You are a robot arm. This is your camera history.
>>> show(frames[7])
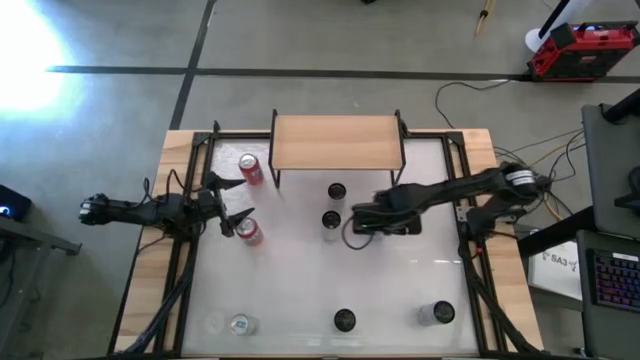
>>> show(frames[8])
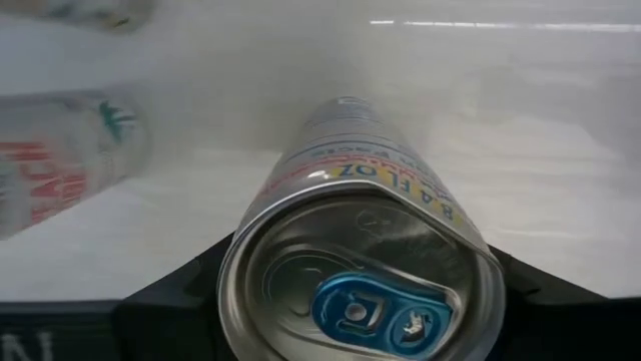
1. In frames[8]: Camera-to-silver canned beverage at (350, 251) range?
6.7 cm
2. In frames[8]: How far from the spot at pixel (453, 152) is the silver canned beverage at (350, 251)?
15.2 cm
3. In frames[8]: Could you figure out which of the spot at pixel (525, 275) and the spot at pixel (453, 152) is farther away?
the spot at pixel (453, 152)
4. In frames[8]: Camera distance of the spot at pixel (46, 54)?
19.4 cm
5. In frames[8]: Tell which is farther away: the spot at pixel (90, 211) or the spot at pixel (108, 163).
the spot at pixel (90, 211)
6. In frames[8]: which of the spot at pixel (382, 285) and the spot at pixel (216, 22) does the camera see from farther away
the spot at pixel (216, 22)
